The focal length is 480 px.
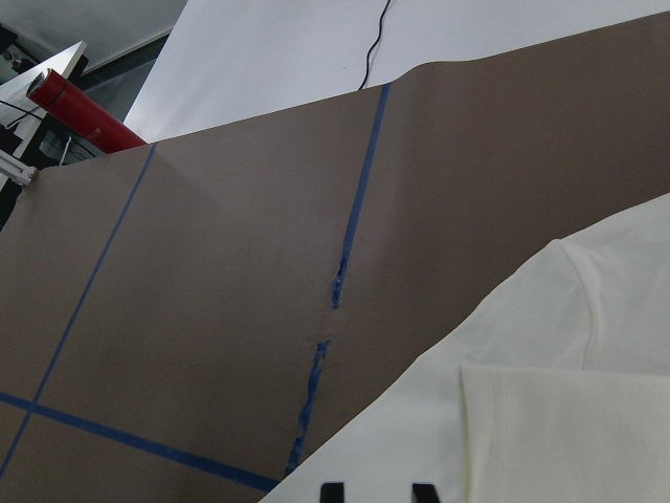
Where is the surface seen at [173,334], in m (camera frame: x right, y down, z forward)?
(-0.171, 0.089, 0.508)

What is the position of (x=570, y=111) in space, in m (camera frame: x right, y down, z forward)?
(0.183, -0.109, 0.380)

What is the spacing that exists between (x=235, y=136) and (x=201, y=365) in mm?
307

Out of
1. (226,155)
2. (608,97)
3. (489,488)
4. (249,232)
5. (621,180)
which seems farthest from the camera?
(226,155)

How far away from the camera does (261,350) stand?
0.43 meters

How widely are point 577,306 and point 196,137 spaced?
0.55 meters

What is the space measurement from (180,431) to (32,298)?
42.9 centimetres

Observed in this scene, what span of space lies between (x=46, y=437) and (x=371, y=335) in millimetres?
414

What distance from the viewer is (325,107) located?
55.5 cm

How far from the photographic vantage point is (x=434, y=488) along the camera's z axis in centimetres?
30.1

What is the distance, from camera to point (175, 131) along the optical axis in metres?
0.97

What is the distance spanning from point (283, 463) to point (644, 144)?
0.35 metres

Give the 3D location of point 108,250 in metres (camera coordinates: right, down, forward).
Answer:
(-0.313, 0.001, 0.665)

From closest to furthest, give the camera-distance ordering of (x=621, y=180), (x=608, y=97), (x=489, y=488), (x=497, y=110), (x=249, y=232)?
1. (x=489, y=488)
2. (x=621, y=180)
3. (x=608, y=97)
4. (x=497, y=110)
5. (x=249, y=232)

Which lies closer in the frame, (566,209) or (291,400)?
(566,209)

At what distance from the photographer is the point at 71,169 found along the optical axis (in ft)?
2.89

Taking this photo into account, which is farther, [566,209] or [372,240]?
[372,240]

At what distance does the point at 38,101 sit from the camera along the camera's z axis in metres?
0.81

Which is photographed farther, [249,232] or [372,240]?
[249,232]

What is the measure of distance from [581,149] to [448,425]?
223 mm

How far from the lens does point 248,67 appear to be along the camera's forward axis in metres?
0.93

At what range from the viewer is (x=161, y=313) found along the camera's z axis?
0.54m

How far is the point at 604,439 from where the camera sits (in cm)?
26.7
